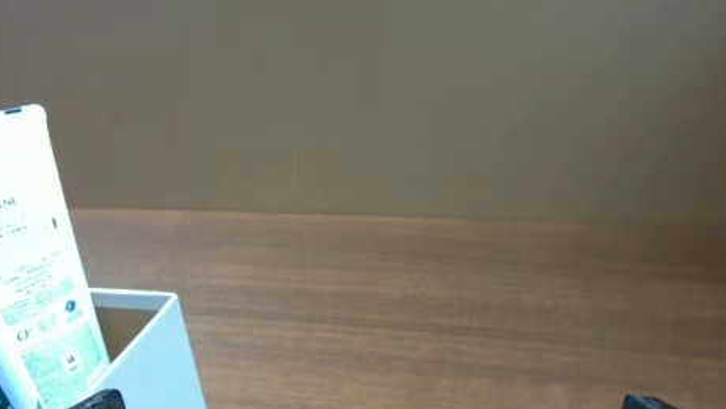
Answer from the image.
Along the viewing direction, how far away is the surface at (585, 3) (millimeters)? Reply in plain English. -> The depth is 502 mm.
Tell which is farther away: the surface at (16, 329) or the surface at (242, 77). Reply in plain English. -> The surface at (242, 77) is the farther one.
Measure how far the surface at (409, 62) and the surface at (451, 287) are from each other. Use millimeters. Reply in plain English. -> The distance is about 247 mm.
Could you estimate how far the surface at (451, 287) is from the camera (millimeters)? Reply in plain English. -> The depth is 478 mm.
